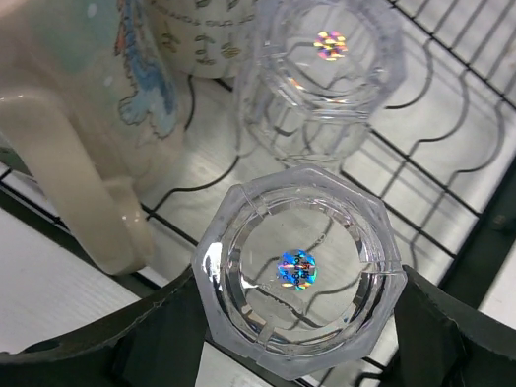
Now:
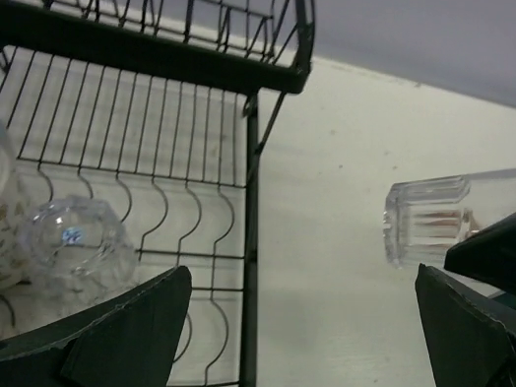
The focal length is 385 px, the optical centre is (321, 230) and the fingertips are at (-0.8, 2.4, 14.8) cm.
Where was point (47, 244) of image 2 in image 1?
[292, 36]
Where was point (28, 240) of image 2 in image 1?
[272, 14]
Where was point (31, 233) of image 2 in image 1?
[279, 8]
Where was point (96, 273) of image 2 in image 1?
[318, 125]
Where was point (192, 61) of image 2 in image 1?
out of view
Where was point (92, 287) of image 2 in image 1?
[298, 141]
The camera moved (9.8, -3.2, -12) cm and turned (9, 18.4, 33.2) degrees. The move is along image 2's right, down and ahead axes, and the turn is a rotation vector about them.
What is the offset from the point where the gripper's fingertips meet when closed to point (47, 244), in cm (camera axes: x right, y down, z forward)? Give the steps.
In image 1: (292, 36)
Lens distortion: small
With the camera's turn undone = (292, 36) rotated by (-9, -18.4, -33.2) degrees = (78, 171)
Parallax in y = 171 - 244 = -73 px
Pixels from centre = 171 - 230 = -59 px
Depth = (focal length * move down - pixels from centre * move ahead) / parallax = (385 * (-3.2) - (-59) * (-12)) / (-73) = (-1232 - 708) / (-73) = -1940 / (-73) = 26.6 cm
Right of the camera ~ -19.2 cm
Down from the camera ~ 1.0 cm
From the fingertips = (right, down, depth) - fingertips = (-19.2, 1.0, 26.6) - (-0.8, 2.4, 14.8) = (-18.4, -1.4, 11.8) cm
Between the fingers? no
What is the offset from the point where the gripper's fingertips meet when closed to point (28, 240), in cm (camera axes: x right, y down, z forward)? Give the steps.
In image 1: (272, 14)
Lens distortion: small
With the camera's turn undone = (272, 14) rotated by (-9, -18.4, -33.2) degrees = (44, 162)
Parallax in y = 162 - 240 = -78 px
Pixels from centre = 162 - 230 = -68 px
Depth = (focal length * move down - pixels from centre * move ahead) / parallax = (385 * (-3.2) - (-68) * (-12)) / (-78) = (-1232 - 816) / (-78) = -2048 / (-78) = 26.3 cm
Right of the camera ~ -20.3 cm
Down from the camera ~ 0.7 cm
From the fingertips = (right, down, depth) - fingertips = (-20.3, 0.7, 26.3) - (-0.8, 2.4, 14.8) = (-19.5, -1.7, 11.5) cm
Between the fingers? no
